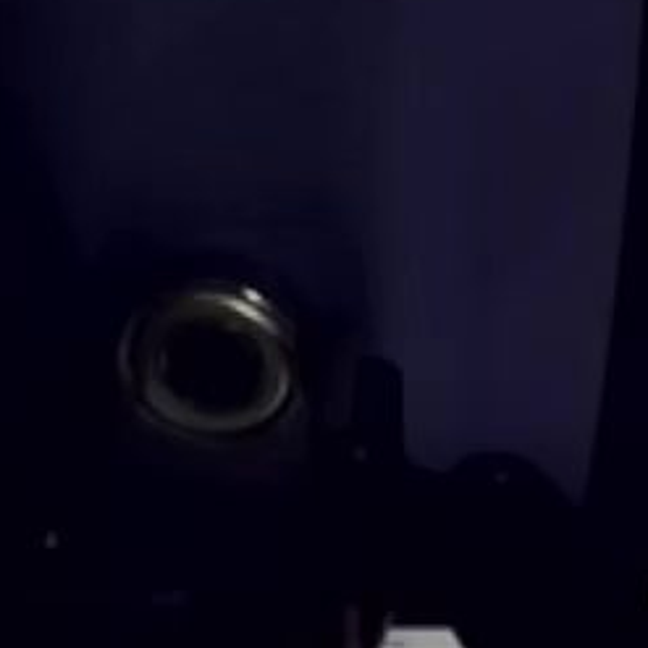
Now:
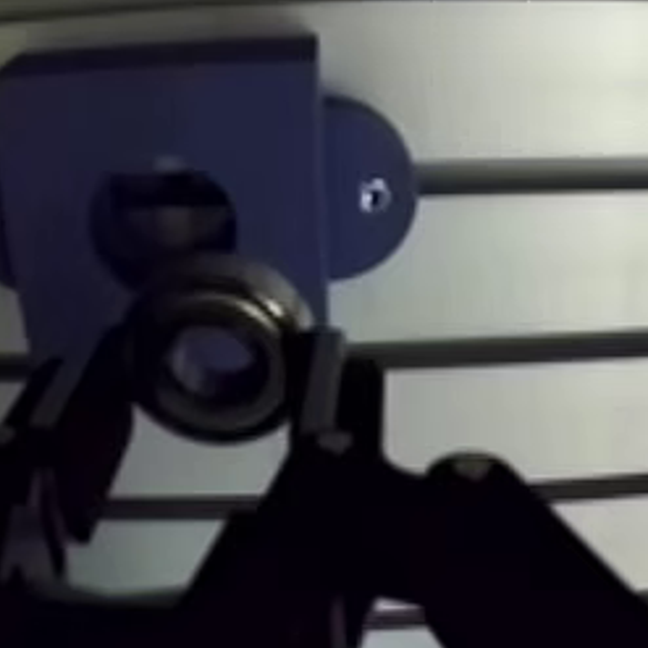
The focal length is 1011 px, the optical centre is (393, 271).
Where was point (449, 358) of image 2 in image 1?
out of view
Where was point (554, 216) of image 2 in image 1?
out of view
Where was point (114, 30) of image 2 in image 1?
out of view
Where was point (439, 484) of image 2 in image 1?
moved
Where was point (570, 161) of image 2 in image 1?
out of view
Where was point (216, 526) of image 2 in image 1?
out of view
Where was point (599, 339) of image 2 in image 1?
out of view
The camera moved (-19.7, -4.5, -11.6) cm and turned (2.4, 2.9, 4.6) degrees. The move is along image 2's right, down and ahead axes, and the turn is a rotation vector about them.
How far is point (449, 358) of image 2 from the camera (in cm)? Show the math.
Same point in image 1: out of view, so can't triangulate
Estimated depth ≈ 27.7 cm
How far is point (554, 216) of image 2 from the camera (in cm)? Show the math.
Same point in image 1: out of view, so can't triangulate
Estimated depth ≈ 25.7 cm
